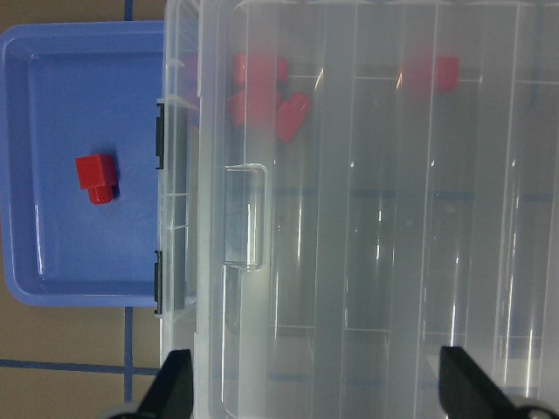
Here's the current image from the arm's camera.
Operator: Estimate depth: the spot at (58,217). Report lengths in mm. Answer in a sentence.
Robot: From the lens, the spot at (58,217) is about 505 mm away.
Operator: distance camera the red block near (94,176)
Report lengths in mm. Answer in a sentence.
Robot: Relative to the camera, the red block near (94,176) sits at a depth of 468 mm.
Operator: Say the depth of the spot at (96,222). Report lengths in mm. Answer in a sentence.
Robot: The distance from the camera to the spot at (96,222) comes out to 503 mm.
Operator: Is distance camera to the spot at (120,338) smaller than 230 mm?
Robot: No
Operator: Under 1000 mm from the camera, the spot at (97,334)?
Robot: Yes
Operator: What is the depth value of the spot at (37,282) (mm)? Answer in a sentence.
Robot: From where the picture was taken, the spot at (37,282) is about 503 mm away.
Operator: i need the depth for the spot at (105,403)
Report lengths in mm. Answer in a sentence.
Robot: The z-distance from the camera to the spot at (105,403) is 523 mm.
